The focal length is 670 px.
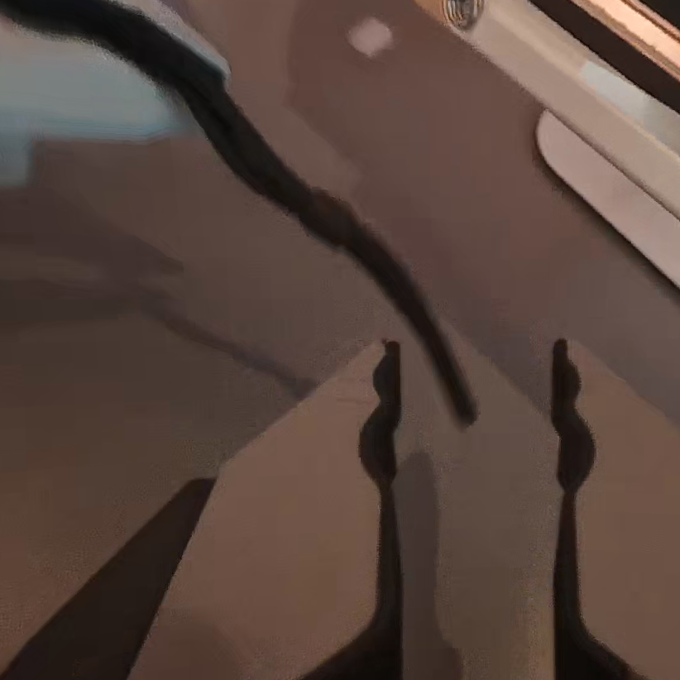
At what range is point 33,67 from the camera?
0.17 metres

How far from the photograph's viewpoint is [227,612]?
0.248 feet

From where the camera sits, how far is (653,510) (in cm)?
8.0

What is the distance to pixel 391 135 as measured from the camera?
295mm

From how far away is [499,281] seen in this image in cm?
25.1

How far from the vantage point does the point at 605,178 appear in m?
0.27

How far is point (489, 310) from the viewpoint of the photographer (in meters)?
0.24

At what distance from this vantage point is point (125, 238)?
0.906ft
